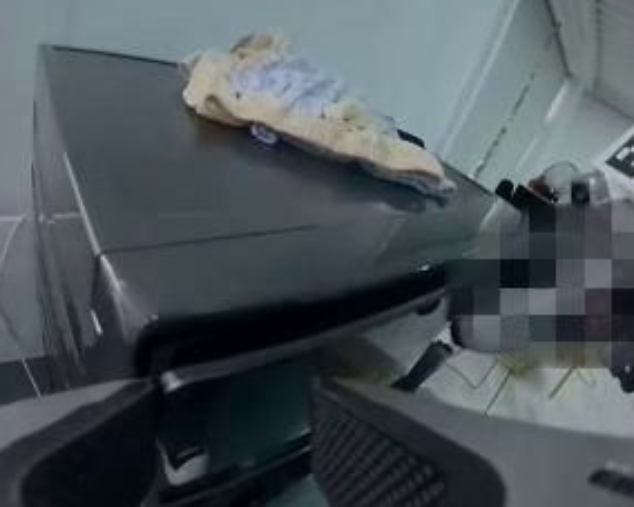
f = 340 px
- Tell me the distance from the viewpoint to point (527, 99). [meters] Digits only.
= 3.404
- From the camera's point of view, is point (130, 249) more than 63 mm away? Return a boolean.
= true
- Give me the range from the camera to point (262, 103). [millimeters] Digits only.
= 273
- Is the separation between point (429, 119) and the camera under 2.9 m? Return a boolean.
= true
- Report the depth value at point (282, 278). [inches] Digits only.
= 5.3
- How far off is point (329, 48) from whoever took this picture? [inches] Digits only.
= 38.0
